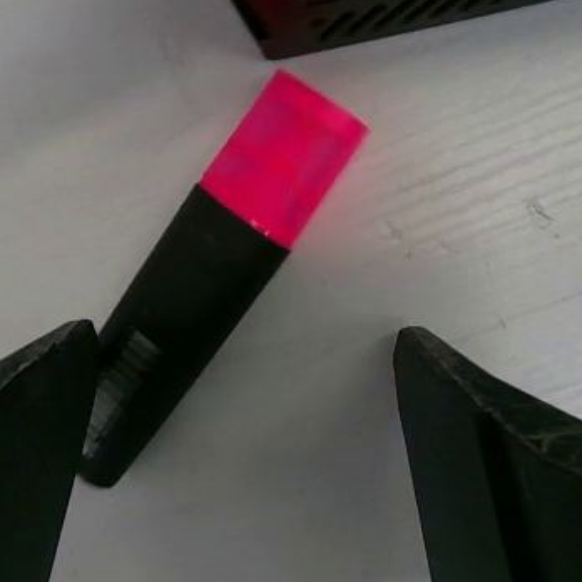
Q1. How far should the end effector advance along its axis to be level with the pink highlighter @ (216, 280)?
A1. 9mm

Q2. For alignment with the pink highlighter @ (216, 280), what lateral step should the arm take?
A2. left 6mm

